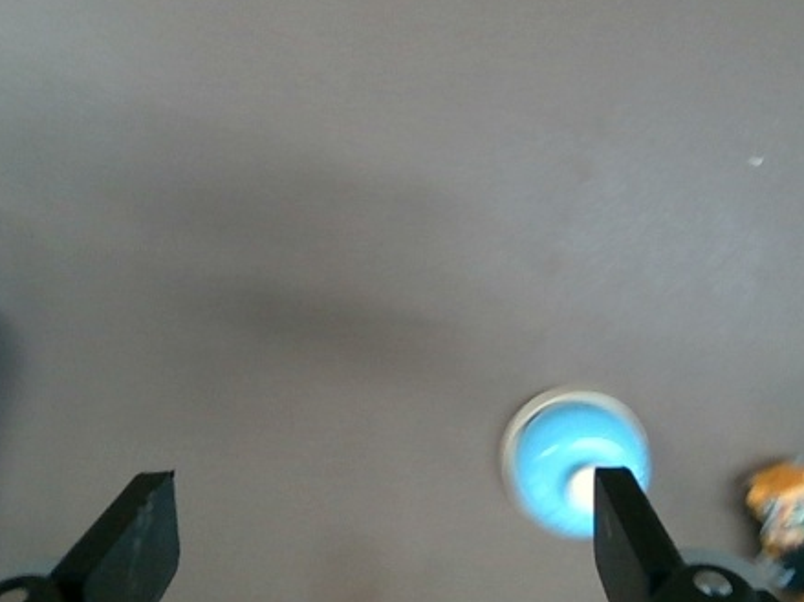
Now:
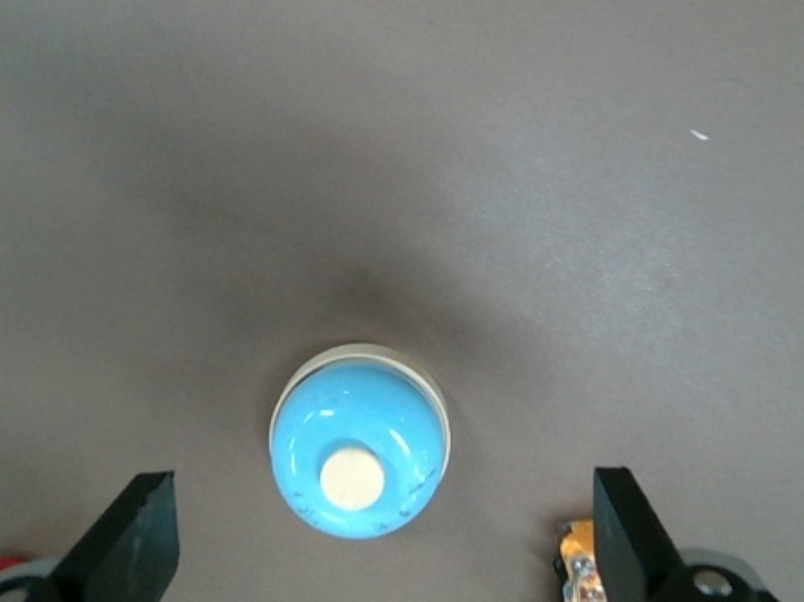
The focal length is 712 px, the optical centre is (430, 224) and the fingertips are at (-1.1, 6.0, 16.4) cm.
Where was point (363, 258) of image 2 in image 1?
[536, 326]
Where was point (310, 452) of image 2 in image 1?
[553, 480]
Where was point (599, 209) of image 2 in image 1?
[698, 237]
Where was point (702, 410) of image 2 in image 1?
out of view
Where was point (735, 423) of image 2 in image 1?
out of view
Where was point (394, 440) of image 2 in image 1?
[610, 453]
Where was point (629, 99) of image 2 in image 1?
[695, 150]
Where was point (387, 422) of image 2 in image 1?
[600, 442]
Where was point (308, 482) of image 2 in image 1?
[556, 501]
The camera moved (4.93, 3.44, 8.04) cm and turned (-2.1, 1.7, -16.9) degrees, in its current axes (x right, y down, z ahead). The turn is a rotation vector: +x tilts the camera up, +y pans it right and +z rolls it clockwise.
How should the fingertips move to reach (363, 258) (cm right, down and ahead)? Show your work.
Same point in image 1: (536, 326)
Lens distortion: small
With the camera's turn undone = (536, 326) rotated by (2.1, -1.7, 16.9) degrees = (484, 323)
Disparity in x = 484 - 363 = 121 px
Pixels from centre = 484 - 430 = 54 px
Depth = (focal length × move right - pixels from centre × move ahead) / disparity = (712 × 4.93 - 54 × 8.04) / 121 = (3510.16 - 434.16) / 121 = 3076 / 121 = 25.4 cm
Right of the camera = (x - centre x) × depth / focal length = (363 - 430) × 25.4 / 712 = -2.4 cm
Down from the camera = (y - centre y) × depth / focal length = (258 - 224) × 25.4 / 712 = 1.2 cm
From the fingertips = (right, down, depth) - fingertips = (-2.4, 1.2, 25.4) - (-1.1, 6.0, 16.4) = (-1.3, -4.8, 9.0) cm
If I closed now, would that point be between the fingertips? no
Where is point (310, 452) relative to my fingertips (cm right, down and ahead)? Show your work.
Same point in image 1: (553, 480)
Lens distortion: small
With the camera's turn undone = (553, 480) rotated by (2.1, -1.7, 16.9) degrees = (456, 472)
Disparity in x = 456 - 310 = 146 px
Pixels from centre = 456 - 430 = 26 px
Depth = (focal length × move right - pixels from centre × move ahead) / disparity = (712 × 4.93 - 26 × 8.04) / 146 = (3510.16 - 209.04) / 146 = 3301.12 / 146 = 22.6 cm
Right of the camera = (x - centre x) × depth / focal length = (310 - 430) × 22.6 / 712 = -3.8 cm
Down from the camera = (y - centre y) × depth / focal length = (452 - 224) × 22.6 / 712 = 7.2 cm
From the fingertips = (right, down, depth) - fingertips = (-3.8, 7.2, 22.6) - (-1.1, 6.0, 16.4) = (-2.7, 1.2, 6.2) cm
If I closed now, would that point be between the fingertips? no
